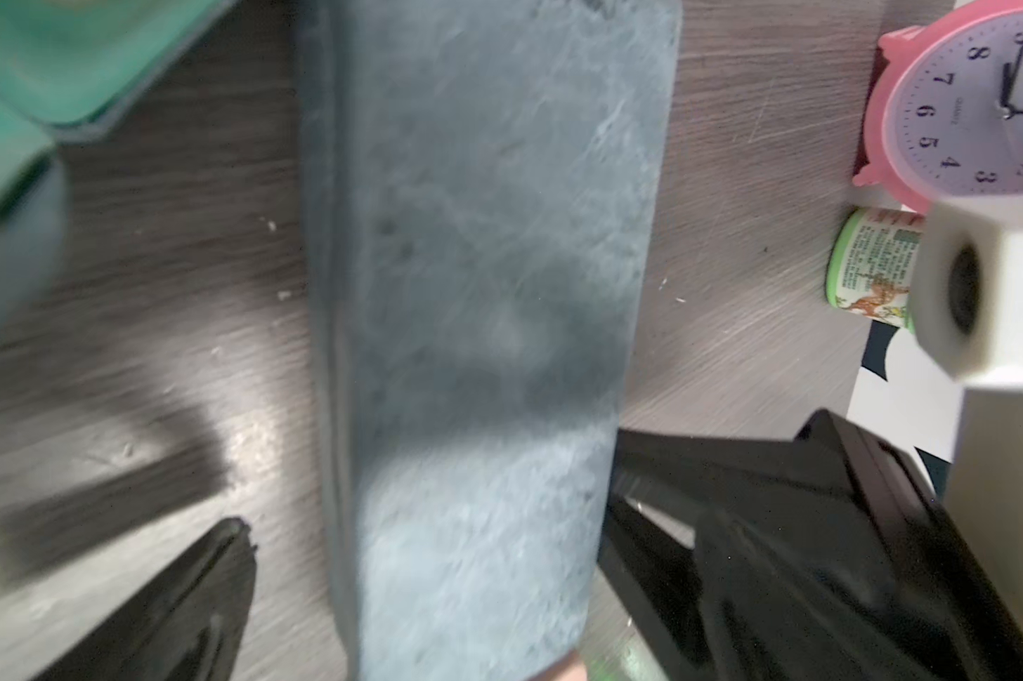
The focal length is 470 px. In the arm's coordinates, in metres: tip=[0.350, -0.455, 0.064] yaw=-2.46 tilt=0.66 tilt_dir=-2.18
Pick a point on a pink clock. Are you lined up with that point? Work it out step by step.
Pink clock: pixel (1001, 94)
Spot straight below the gripper: (463, 548)
Gap right in the picture ≈ 0.308 m
Gap up in the picture ≈ 0.090 m
Picture right, in the arm's axes = (cos(yaw), sin(yaw)) = (cos(-2.46), sin(-2.46)) = (-0.777, -0.630)
Picture up, in the arm's axes = (-sin(yaw), cos(yaw)) = (0.630, -0.777)
Move = gap right * picture right + gap up * picture up = 0.308 * (-0.777, -0.630) + 0.090 * (0.630, -0.777) = (-0.183, -0.264) m
Target = tip + move = (0.350, -0.455) + (-0.183, -0.264) = (0.167, -0.719) m
Length of the move = sqrt((-0.183)^2 + (-0.264)^2) = 0.321 m
Lined up (within 0.02 m)? 0.321 >= 0.02, so no
